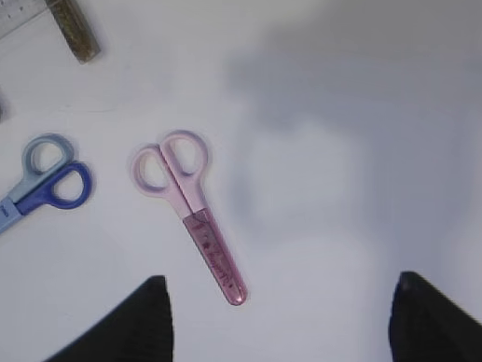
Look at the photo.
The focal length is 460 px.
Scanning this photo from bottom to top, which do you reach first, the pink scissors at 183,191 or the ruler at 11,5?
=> the pink scissors
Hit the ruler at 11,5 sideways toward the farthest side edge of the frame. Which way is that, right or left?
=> right
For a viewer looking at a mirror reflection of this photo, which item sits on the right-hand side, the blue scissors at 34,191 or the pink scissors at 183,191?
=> the blue scissors
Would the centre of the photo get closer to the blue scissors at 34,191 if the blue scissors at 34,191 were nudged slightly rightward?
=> yes
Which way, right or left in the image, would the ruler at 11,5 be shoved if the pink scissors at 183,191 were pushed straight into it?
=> left
